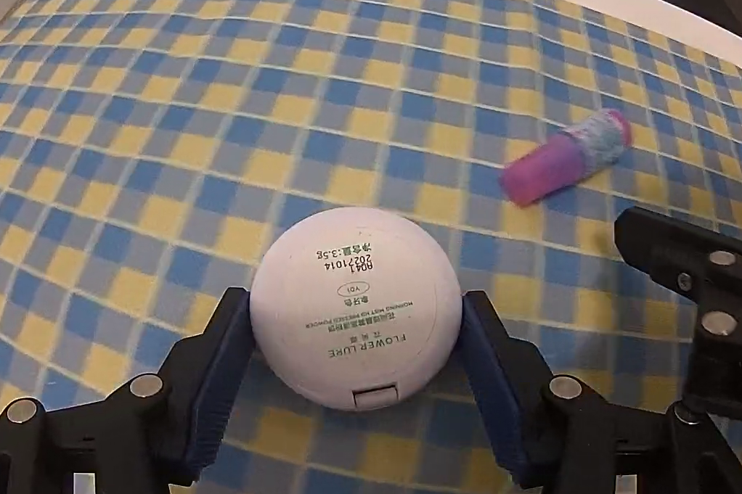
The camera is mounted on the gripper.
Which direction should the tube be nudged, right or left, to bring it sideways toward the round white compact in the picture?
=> left
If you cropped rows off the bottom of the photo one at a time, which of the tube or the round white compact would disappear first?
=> the round white compact
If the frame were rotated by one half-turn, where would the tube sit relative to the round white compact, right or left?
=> left
